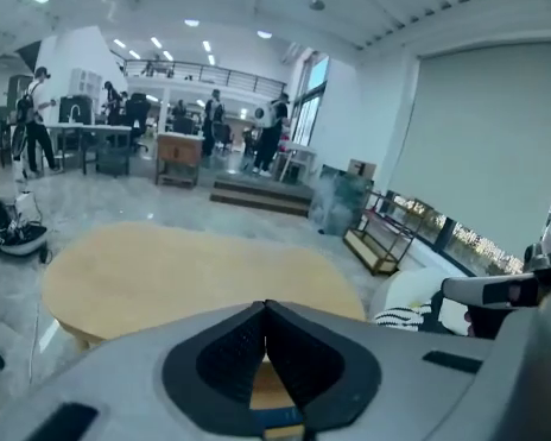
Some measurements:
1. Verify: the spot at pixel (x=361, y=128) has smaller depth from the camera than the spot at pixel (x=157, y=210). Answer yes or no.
No.
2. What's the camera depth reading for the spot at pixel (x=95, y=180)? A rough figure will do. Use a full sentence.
The z-distance from the camera to the spot at pixel (x=95, y=180) is 190 centimeters.
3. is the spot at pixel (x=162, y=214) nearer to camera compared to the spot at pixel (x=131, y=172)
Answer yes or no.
Yes.
